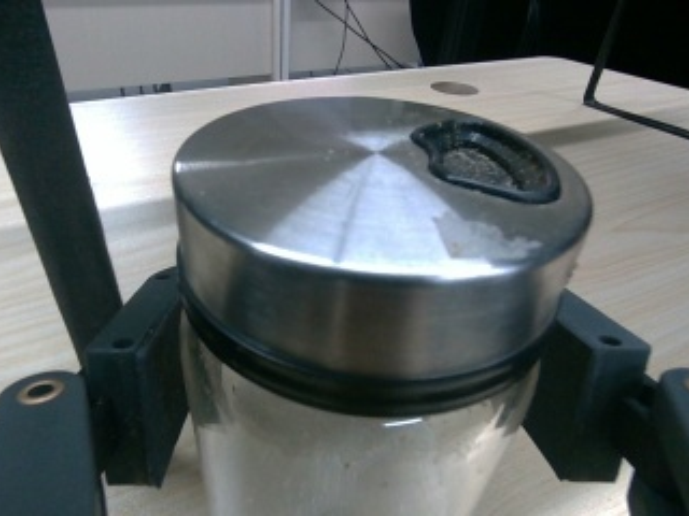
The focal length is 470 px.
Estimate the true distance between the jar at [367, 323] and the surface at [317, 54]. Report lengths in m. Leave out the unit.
1.865
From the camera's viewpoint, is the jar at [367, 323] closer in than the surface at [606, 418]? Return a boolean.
True
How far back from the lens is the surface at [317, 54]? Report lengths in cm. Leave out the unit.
174.9
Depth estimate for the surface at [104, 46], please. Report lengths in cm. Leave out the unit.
139.7
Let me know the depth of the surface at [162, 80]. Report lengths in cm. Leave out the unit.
154.1
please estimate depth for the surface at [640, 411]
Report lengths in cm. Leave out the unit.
7.1
